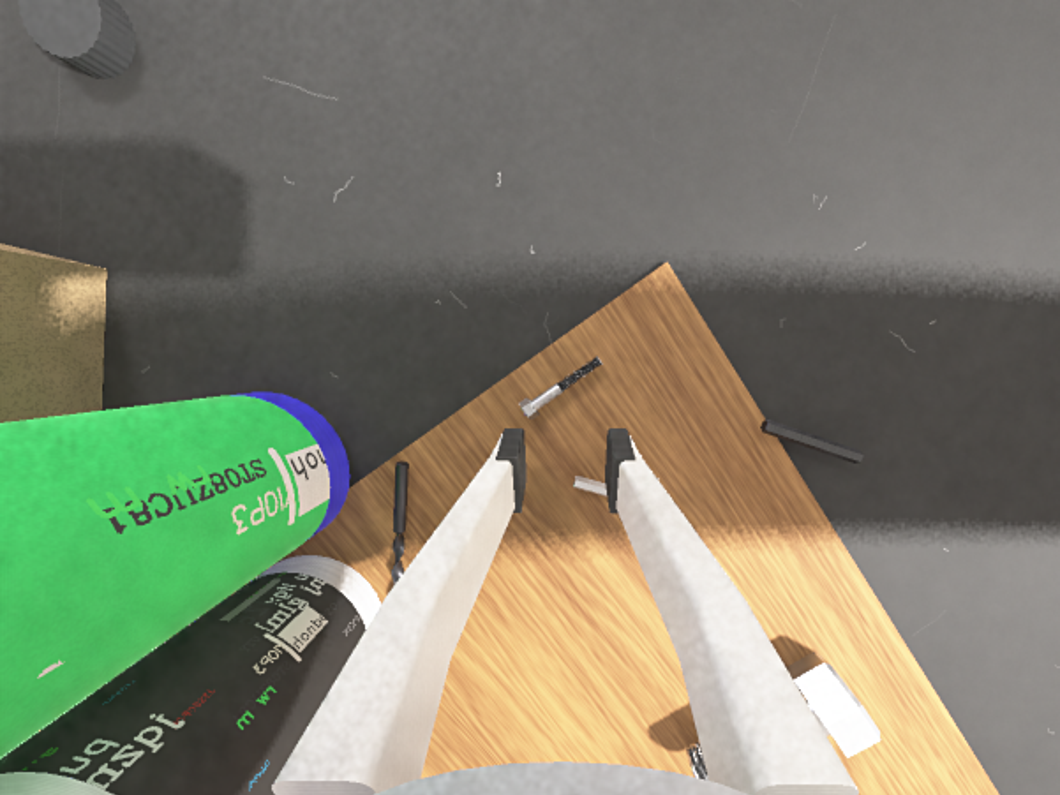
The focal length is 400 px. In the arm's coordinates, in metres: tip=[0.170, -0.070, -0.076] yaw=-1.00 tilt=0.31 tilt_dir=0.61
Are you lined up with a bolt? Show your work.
Bolt: at (556, 390)
Spot straight below the gripper: (566, 447)
Offset right in the picture ≈ -0.003 m
Offset up in the picture ≈ 0.026 m
Picture right, in the arm's axes = (cos(yaw), sin(yaw)) = (cos(-1.00), sin(-1.00)) = (0.540, -0.841)
Picture up, in the arm's axes = (-sin(yaw), cos(yaw)) = (0.841, 0.540)
Move = offset right × picture right + offset up × picture up = -0.003 × (0.540, -0.841) + 0.026 × (0.841, 0.540) = (0.020, 0.017) m
Goal = tip + move = (0.170, -0.070) + (0.020, 0.017) = (0.190, -0.053) m
Length of the move = √(0.020² + 0.017²) = 0.026 m
Lined up (within 0.02 m)? 0.026 ≥ 0.02, so no
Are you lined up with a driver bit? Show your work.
Driver bit: at (812, 441)
Spot straight below the gripper: (566, 447)
Offset right in the picture ≈ 0.104 m
Offset up in the picture ≈ 0.005 m
Picture right, in the arm's axes = (cos(yaw), sin(yaw)) = (cos(-1.00), sin(-1.00)) = (0.540, -0.841)
Picture up, in the arm's axes = (-sin(yaw), cos(yaw)) = (0.841, 0.540)
Move = offset right × picture right + offset up × picture up = 0.104 × (0.540, -0.841) + 0.005 × (0.841, 0.540) = (0.060, -0.085) m
Goal = tip + move = (0.170, -0.070) + (0.060, -0.085) = (0.230, -0.155) m
Length of the move = √(0.060² + (-0.085)²) = 0.104 m
Lined up (within 0.02 m)? 0.104 ≥ 0.02, so no
